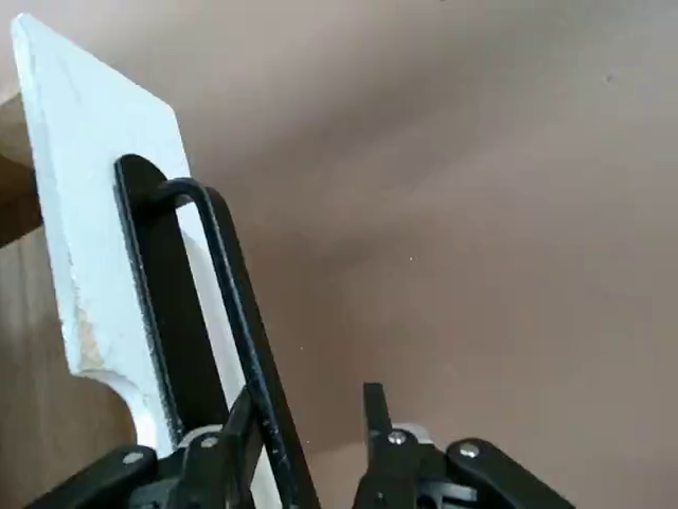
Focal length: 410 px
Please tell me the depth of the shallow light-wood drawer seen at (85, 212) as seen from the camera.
Looks like 5 in.
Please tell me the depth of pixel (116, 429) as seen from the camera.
Looks like 8 in.
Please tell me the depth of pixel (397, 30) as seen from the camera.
Looks like 13 in.
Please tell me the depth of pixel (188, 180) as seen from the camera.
Looks like 6 in.
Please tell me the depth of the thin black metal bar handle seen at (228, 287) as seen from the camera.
Looks like 6 in.
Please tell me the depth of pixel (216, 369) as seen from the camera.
Looks like 6 in.
